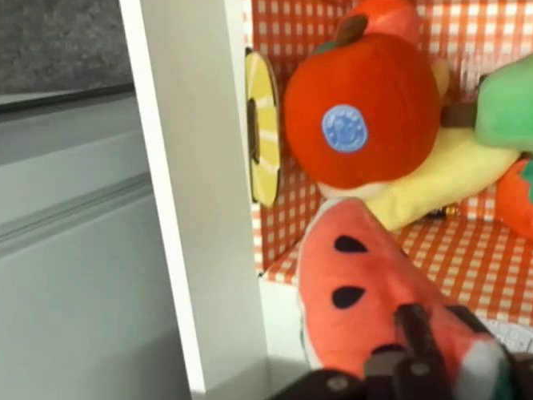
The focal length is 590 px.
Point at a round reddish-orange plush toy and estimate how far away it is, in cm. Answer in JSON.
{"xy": [361, 105], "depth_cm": 26.1}
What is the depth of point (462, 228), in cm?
37.0
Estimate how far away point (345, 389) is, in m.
0.118
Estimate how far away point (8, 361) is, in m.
0.400
